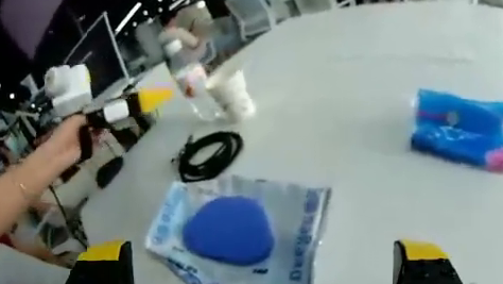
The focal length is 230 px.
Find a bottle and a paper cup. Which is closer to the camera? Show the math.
Bottle: pixel (189, 76), depth: about 38.7 cm
Paper cup: pixel (227, 86), depth: about 35.1 cm
Comparison: 35.1 < 38.7
Closer: paper cup
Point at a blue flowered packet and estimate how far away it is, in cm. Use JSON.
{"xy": [295, 207], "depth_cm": 20.4}
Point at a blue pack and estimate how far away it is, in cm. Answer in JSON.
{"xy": [444, 129], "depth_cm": 18.1}
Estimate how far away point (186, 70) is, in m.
0.383
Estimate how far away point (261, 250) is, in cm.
18.8
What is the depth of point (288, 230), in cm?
19.4
